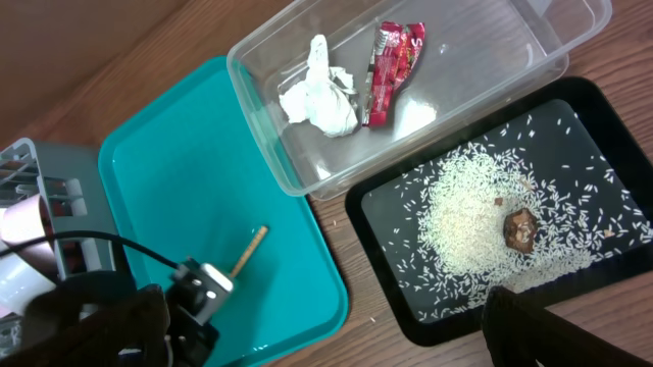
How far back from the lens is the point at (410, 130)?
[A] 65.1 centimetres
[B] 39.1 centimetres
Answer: B
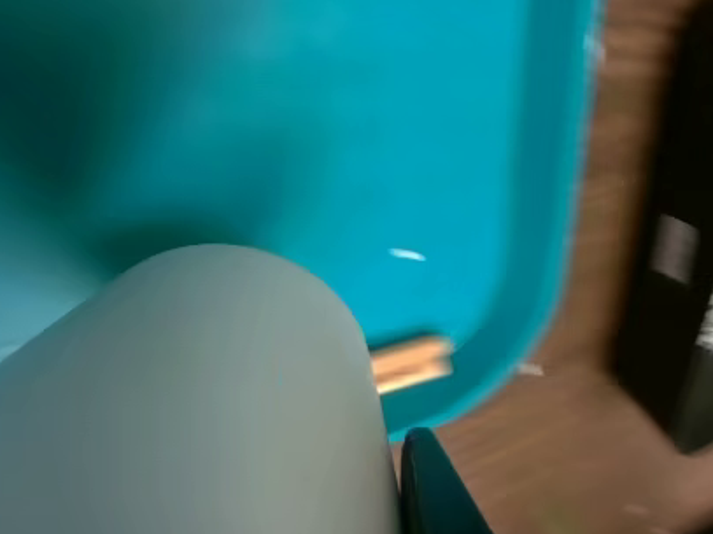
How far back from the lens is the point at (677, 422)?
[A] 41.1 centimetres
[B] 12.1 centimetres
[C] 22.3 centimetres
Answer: C
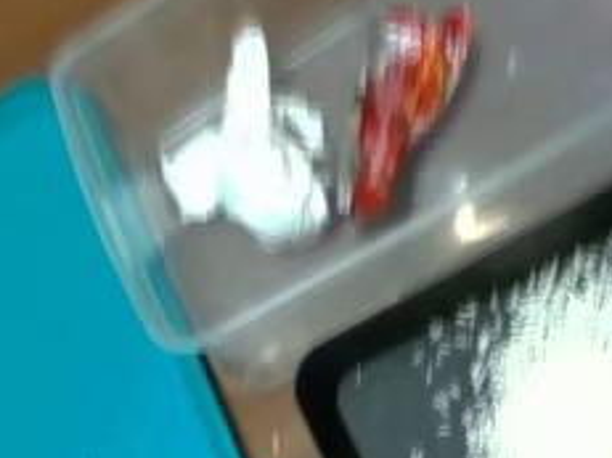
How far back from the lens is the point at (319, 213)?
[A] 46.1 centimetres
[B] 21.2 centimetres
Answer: A
